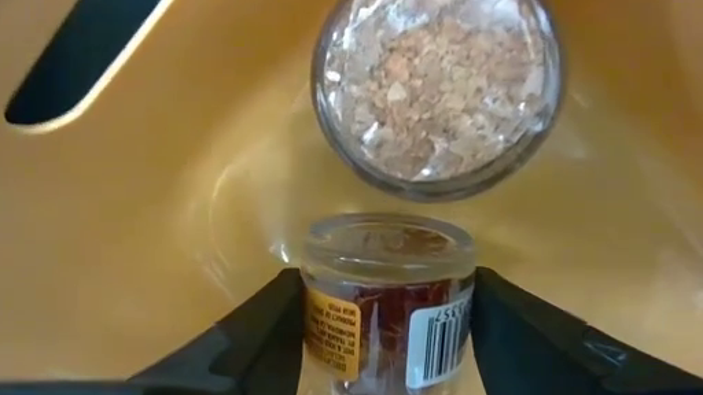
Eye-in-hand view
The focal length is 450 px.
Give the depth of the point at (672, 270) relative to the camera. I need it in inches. 5 in.
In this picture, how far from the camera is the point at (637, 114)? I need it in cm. 11 cm.
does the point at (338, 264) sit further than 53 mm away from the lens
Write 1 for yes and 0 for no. 1
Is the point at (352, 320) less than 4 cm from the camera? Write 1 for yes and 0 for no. 0
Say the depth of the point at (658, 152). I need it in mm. 113 mm.
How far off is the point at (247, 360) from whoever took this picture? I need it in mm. 62 mm.
